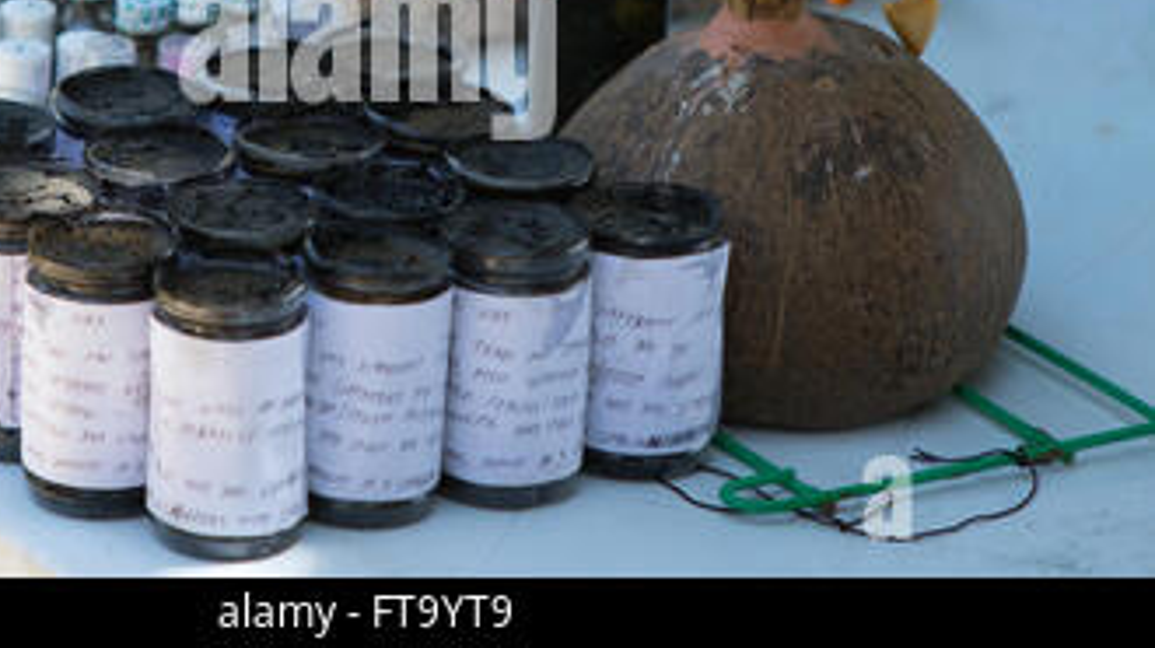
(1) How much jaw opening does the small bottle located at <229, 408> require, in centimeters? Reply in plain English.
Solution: The breadth of the small bottle located at <229, 408> is about 3.9 cm.
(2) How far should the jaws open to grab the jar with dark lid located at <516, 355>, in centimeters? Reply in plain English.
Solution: A grasp on the jar with dark lid located at <516, 355> requires a jaw opening of about 3.7 cm.
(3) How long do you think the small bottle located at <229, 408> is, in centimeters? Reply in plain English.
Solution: The actual length of the small bottle located at <229, 408> is close to 7.8 cm.
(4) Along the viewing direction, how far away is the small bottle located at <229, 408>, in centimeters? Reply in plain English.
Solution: In camera coordinates, the small bottle located at <229, 408> has a depth of 97.9 cm.
